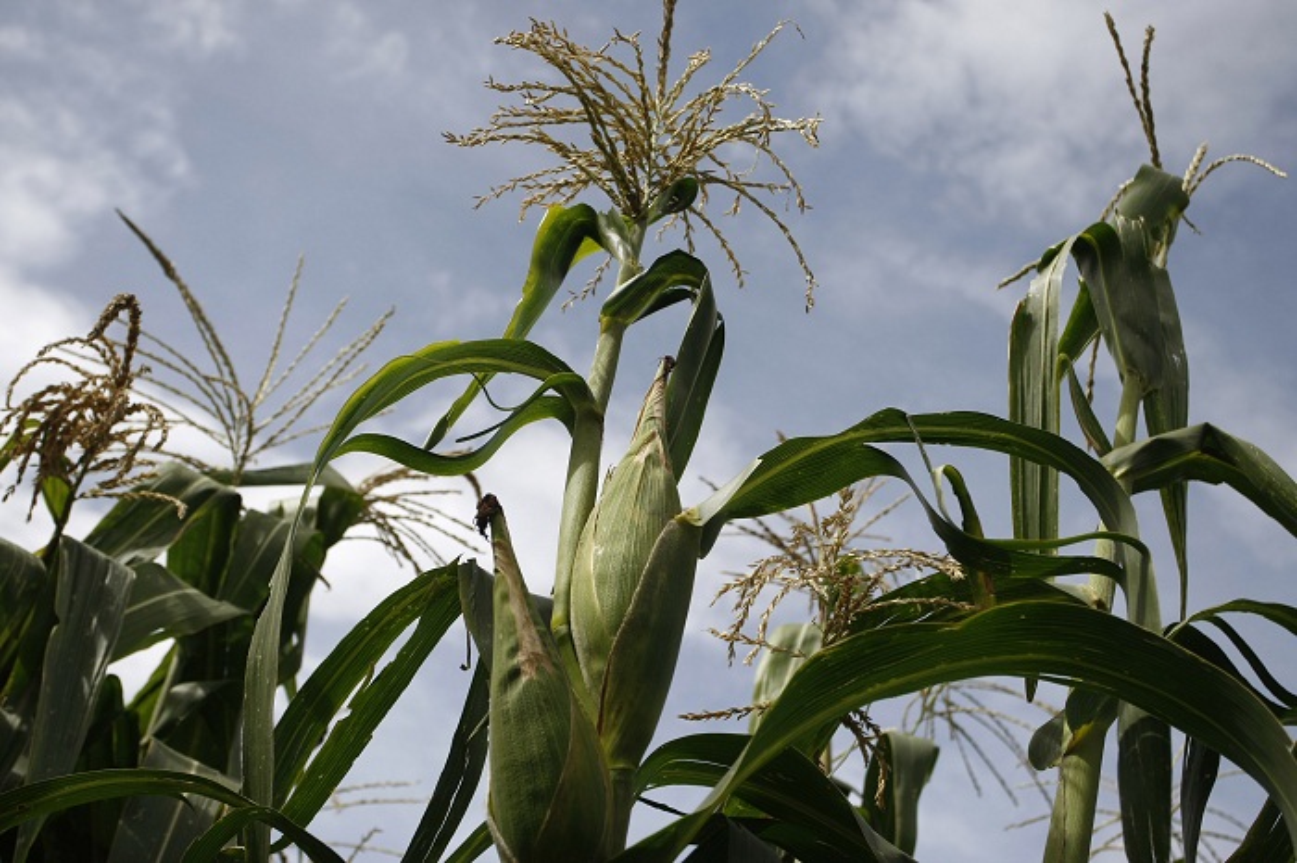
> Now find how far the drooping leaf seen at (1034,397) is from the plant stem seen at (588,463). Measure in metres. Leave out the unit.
0.33
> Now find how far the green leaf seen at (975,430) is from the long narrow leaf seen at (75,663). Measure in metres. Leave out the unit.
0.71
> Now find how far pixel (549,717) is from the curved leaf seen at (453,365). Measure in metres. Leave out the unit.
0.30
